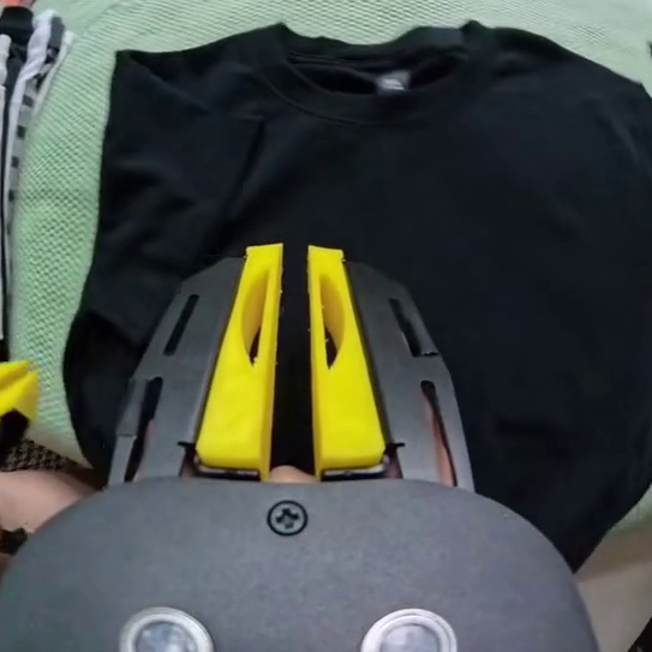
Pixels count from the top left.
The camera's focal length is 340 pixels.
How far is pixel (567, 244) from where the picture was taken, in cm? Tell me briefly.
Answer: Close to 17.0 centimeters.
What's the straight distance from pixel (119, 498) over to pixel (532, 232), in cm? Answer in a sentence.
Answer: The distance is about 21.8 centimeters.
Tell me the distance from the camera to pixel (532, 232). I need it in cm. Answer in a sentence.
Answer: The camera is 17.4 centimeters from pixel (532, 232).
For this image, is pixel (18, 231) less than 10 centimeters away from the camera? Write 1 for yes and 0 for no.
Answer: 0
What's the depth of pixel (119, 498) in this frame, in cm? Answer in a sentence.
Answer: It's roughly 4.9 centimeters from the lens.
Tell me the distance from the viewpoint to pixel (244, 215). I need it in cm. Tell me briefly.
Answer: About 19.2 centimeters from the camera.
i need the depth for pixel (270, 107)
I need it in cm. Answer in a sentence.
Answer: Pixel (270, 107) sits about 19.4 centimeters away.
